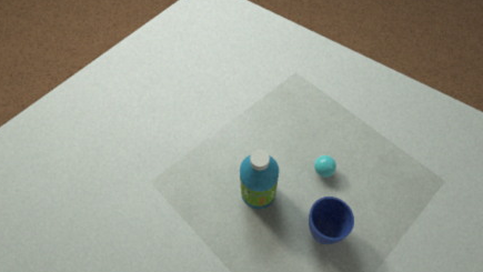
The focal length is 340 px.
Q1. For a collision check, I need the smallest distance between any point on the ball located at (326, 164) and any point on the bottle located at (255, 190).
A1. 3.3 inches

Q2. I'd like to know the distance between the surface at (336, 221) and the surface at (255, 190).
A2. 6.5 inches

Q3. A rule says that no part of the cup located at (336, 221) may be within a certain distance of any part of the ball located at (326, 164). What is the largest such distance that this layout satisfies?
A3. 2.6 inches

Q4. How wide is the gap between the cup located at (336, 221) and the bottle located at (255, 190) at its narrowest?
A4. 2.7 inches

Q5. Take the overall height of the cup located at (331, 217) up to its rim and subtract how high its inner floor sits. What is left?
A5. 2.6 inches

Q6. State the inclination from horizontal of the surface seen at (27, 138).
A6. 0°

